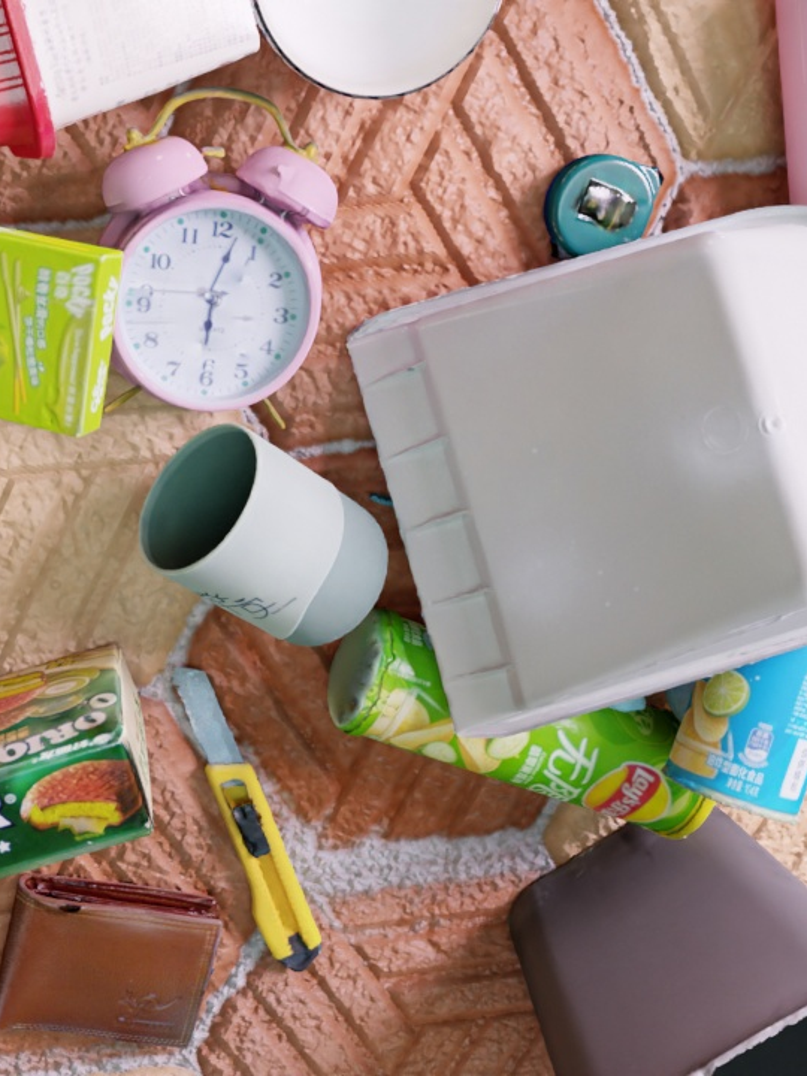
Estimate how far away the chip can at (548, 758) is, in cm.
75.7
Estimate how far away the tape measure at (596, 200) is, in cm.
69.1
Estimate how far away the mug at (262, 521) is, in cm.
69.8
